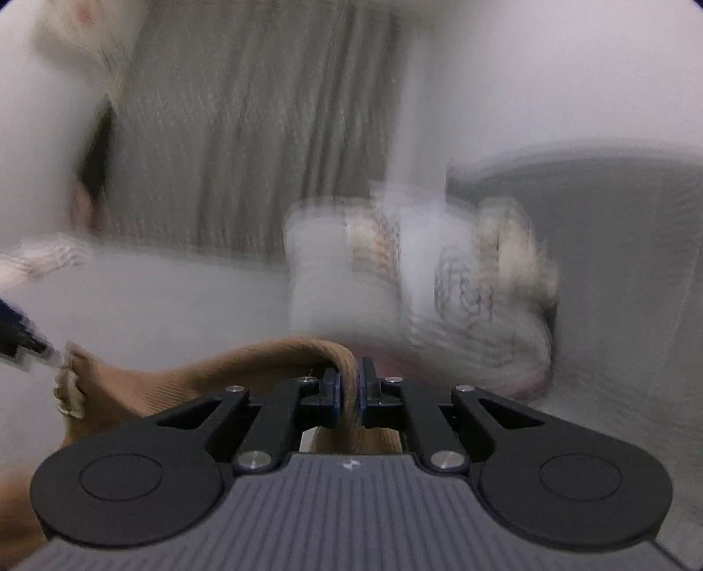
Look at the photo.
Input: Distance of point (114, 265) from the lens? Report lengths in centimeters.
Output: It's 105.6 cm away.
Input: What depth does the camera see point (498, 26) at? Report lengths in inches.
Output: It's roughly 48.2 in from the lens.
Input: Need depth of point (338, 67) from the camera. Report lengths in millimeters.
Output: That's 2170 mm.
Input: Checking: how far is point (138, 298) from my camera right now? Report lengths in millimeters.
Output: Somewhere near 814 mm.
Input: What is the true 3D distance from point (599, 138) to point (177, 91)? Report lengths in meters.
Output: The distance is about 2.754 m.
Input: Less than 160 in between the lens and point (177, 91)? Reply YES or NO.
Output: YES.
